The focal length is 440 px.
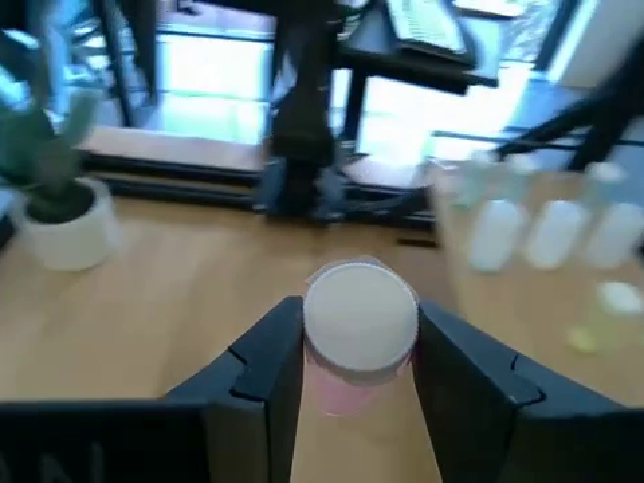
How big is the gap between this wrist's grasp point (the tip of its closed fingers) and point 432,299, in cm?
47.0

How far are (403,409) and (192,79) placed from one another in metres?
2.568

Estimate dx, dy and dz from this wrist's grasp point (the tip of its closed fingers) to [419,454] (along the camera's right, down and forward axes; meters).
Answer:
(0.084, 0.186, 0.308)

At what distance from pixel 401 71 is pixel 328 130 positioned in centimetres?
48.9

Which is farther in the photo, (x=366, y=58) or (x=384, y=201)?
(x=366, y=58)

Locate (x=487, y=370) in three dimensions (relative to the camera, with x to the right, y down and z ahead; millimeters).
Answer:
(26, 21, 68)

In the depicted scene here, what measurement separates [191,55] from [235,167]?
2.499 m

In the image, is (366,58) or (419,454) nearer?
(419,454)

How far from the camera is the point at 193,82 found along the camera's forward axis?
2.571 metres

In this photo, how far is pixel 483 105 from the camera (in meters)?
2.615

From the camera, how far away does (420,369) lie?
0.095 meters

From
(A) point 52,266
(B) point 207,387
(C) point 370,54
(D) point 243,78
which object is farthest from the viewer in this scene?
(D) point 243,78

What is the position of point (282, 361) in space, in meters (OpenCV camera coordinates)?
(-0.007, 0.020, 0.072)

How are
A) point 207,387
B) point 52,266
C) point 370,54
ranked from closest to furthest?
point 207,387, point 52,266, point 370,54

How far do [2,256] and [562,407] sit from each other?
25.32 inches

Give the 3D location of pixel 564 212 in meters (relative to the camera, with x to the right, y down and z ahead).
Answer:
(0.208, -0.025, 0.372)

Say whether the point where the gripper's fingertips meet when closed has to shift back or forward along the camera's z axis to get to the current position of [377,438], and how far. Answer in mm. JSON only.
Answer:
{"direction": "forward", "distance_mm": 315}

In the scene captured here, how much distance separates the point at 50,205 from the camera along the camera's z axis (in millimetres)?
486

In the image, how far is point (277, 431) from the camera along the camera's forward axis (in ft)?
0.232

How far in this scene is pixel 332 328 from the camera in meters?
0.095

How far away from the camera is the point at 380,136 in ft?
7.276

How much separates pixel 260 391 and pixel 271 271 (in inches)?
19.87

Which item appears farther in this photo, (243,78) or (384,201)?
(243,78)

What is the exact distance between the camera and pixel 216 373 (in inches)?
2.62

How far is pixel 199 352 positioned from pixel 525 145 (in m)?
0.461

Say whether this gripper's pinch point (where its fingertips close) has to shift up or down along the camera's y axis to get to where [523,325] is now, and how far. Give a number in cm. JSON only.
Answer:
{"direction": "down", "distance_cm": 4.9}

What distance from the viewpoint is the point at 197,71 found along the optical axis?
2678 mm
